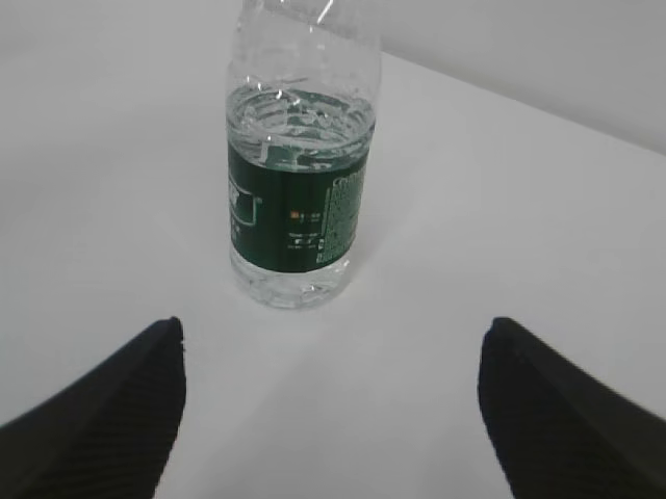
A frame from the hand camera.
**From the camera's point of view, which is nearer: the point at (378, 188) or the point at (423, 326)?**
the point at (423, 326)

**Can you tell me whether the point at (480, 74) or the point at (220, 93) is closer to the camera?**
the point at (220, 93)

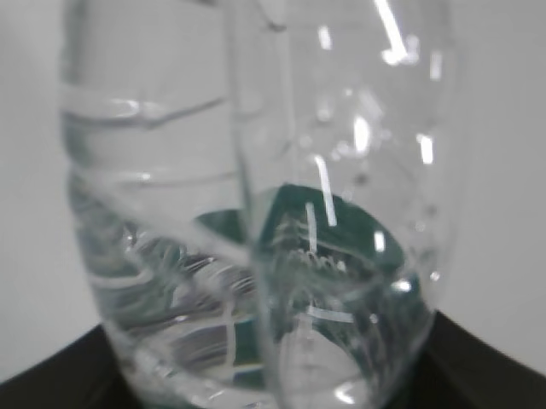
**Can you tell me whether the point at (462, 23) or the point at (0, 211) is closer to the camera?**
the point at (0, 211)

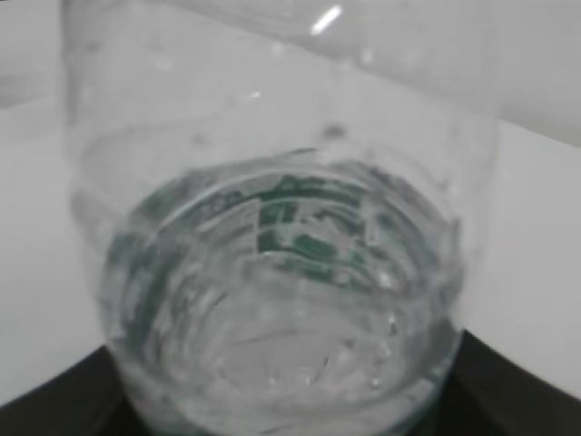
**Can you tell me whether the point at (22, 286) or the point at (0, 209) is closer to the camera?**
the point at (22, 286)

